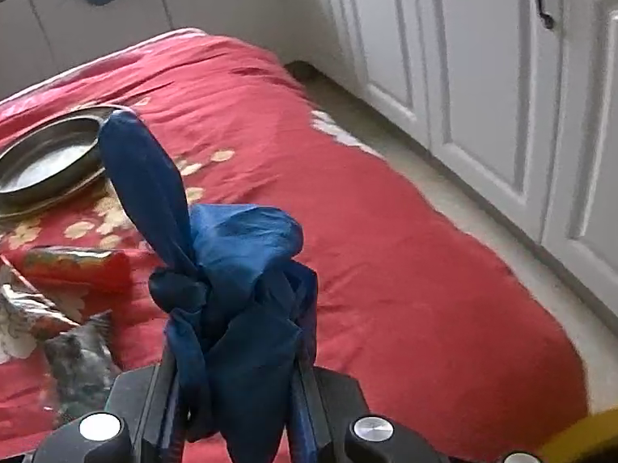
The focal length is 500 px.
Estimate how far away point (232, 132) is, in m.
0.42
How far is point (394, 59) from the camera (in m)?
1.12
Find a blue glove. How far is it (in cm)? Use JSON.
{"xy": [237, 298], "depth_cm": 10.3}
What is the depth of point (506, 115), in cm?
78.6
